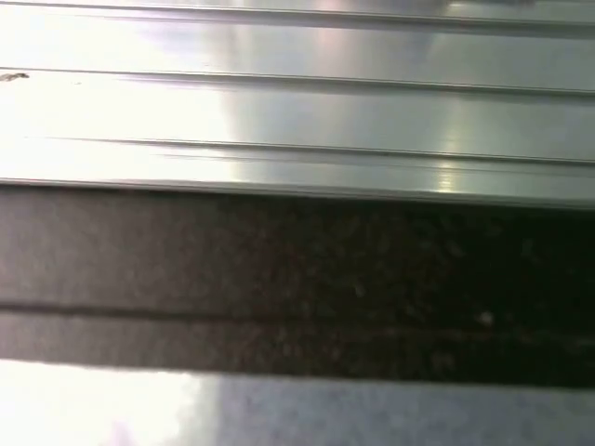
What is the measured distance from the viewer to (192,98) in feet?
0.697

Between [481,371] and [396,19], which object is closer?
[481,371]

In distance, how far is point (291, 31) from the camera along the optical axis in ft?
0.699

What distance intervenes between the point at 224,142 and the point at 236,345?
112mm

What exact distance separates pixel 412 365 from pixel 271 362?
0.212 ft

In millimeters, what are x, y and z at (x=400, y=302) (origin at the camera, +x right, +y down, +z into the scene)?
(48, 35, 170)

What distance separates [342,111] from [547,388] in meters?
0.171

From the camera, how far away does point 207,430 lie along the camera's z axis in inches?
6.41

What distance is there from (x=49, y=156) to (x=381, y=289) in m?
0.200

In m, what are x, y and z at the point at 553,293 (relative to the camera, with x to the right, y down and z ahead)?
(0.119, 0.030, 0.169)

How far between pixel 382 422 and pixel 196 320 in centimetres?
9.6

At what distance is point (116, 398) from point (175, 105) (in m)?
0.157

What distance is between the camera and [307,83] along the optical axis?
21.1 centimetres

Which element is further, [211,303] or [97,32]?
[97,32]

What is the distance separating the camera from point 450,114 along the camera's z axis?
0.208m

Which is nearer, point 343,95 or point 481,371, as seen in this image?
point 481,371

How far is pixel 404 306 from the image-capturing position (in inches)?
6.70

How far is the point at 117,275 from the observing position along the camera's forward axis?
0.174m

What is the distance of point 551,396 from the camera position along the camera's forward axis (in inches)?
6.52

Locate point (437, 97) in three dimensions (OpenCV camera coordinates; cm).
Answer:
(8.0, -7.5, 20.9)

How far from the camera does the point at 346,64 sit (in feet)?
0.692
